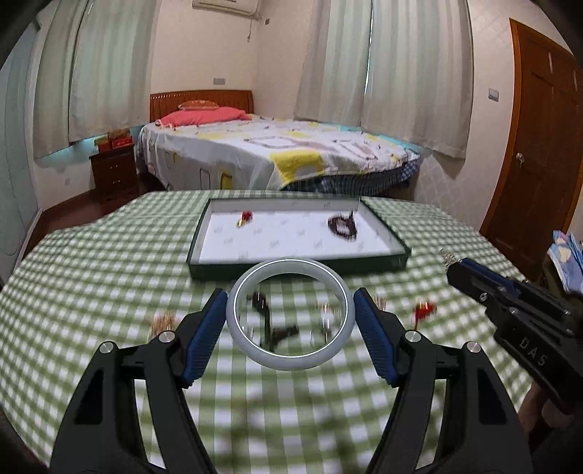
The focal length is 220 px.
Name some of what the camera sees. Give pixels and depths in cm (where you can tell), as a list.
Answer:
- dark beaded bracelet (343, 226)
- tray (386, 261): 32.1 cm
- red earring (423, 312): 25.3 cm
- dark chain (267, 316)
- pale white bangle (241, 330)

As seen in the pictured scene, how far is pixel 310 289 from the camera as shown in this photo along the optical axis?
293 mm

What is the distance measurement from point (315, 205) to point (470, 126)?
1640mm

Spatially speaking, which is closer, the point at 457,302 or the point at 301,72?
the point at 457,302

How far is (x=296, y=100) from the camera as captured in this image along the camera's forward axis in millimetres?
2071

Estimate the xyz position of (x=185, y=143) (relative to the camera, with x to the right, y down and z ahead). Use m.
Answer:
(-0.556, -0.484, 1.011)

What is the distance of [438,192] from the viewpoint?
5.006ft

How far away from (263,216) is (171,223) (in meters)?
0.193

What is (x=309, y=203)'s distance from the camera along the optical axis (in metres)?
0.483

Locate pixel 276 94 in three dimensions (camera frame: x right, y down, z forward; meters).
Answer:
(-0.181, -1.714, 2.354)

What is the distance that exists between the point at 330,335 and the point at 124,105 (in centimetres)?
255.6

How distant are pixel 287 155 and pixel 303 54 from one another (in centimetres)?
213.7

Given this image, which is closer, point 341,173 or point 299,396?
point 299,396

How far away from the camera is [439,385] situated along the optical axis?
0.164 m

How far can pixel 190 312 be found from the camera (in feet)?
0.787

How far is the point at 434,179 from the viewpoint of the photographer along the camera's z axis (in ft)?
4.949

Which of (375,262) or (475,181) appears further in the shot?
(475,181)

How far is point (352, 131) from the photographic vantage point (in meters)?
1.794
